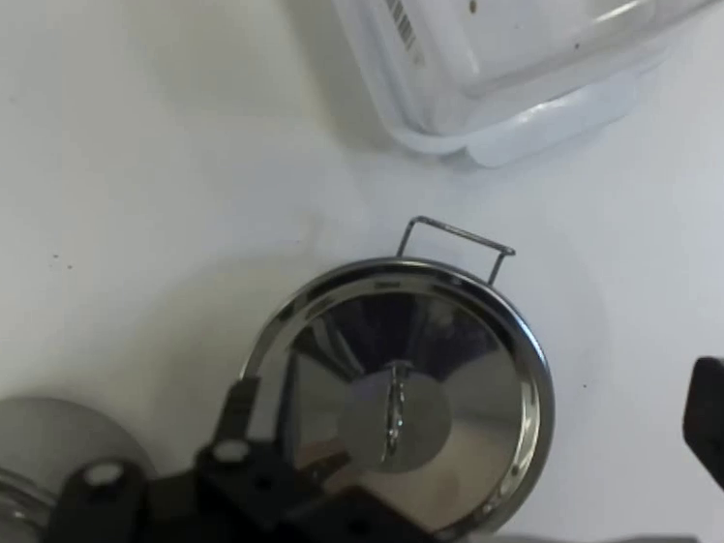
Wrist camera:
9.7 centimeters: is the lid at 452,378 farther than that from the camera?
Yep.
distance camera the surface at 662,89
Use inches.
9.7 inches.
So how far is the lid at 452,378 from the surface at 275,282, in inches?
3.0 inches.
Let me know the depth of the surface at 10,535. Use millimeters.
191 millimeters.
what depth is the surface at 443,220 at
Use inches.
9.9 inches.
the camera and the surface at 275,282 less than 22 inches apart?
Yep.
